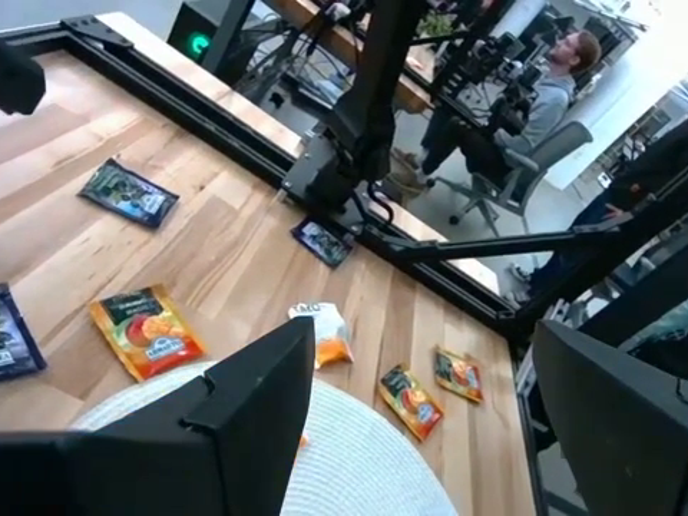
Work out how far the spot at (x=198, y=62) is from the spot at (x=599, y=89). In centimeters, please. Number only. 410.8
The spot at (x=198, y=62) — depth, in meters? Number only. 1.921
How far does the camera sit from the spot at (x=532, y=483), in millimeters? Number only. 519
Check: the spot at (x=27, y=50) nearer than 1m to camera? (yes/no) Yes.
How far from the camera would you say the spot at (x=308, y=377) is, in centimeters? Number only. 10.1
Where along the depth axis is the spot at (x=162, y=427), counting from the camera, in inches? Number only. 2.4
